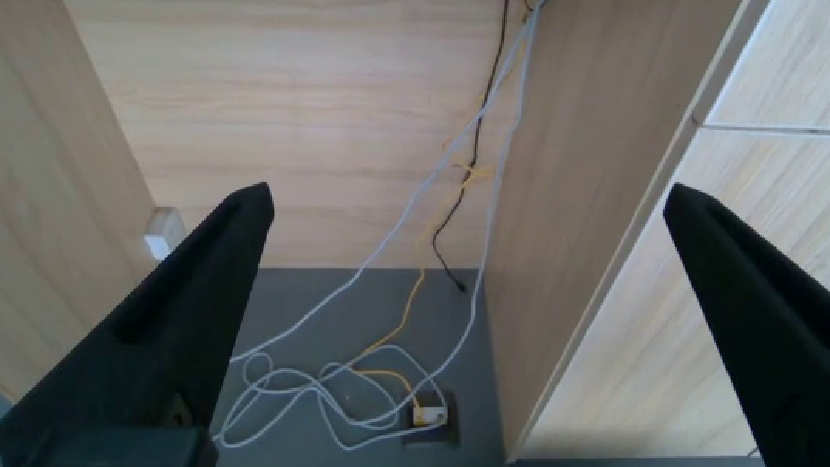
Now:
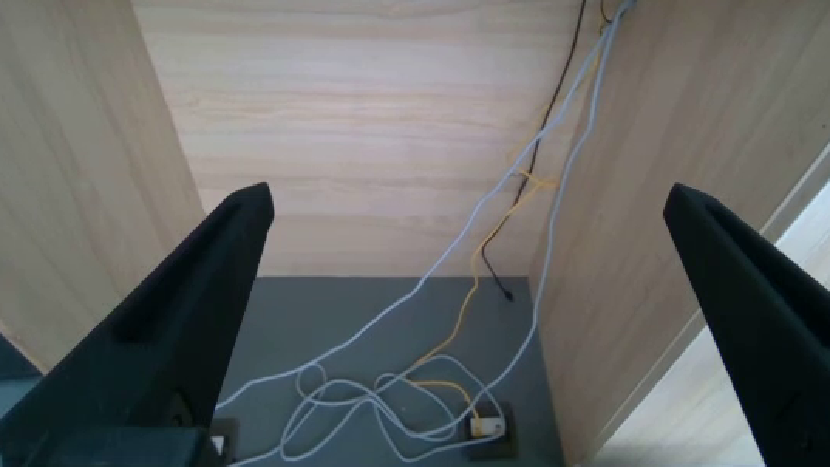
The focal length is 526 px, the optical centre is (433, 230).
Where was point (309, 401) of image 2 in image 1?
[254, 389]
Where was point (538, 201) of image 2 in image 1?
[485, 193]
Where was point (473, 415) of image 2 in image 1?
[414, 403]
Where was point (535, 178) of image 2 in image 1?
[473, 168]
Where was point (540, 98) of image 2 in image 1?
[475, 88]
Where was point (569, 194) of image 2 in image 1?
[509, 184]
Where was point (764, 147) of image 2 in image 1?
[639, 129]
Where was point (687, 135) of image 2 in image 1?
[588, 120]
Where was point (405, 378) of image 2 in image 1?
[351, 367]
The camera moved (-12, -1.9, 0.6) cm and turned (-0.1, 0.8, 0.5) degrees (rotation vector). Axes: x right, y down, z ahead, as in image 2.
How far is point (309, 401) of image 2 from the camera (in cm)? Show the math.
Match in image 1: (254, 389)
Lens distortion: small
Without the rotation = (254, 389) rotated by (0.1, -0.8, -0.5) degrees = (247, 390)
Disparity in x = 247 − 309 = -62 px
Pixels from centre = 247 − 433 = -186 px
Depth = (focal length × move right − pixels from centre × move ahead) / disparity = (526 × (-12) − (-186) × 0.6) / (-62) = (-6312 − (-111.6)) / (-62) = -6200.4 / (-62) = 100.0 cm
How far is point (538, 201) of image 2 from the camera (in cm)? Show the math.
Match in image 1: (485, 193)
Lens distortion: small
Without the rotation = (485, 193) rotated by (0.1, -0.8, -0.5) degrees = (477, 192)
Disparity in x = 477 − 538 = -61 px
Pixels from centre = 477 − 433 = 44 px
Depth = (focal length × move right − pixels from centre × move ahead) / disparity = (526 × (-12) − 44 × 0.6) / (-61) = (-6312 − 26.4) / (-61) = -6338.4 / (-61) = 103.9 cm
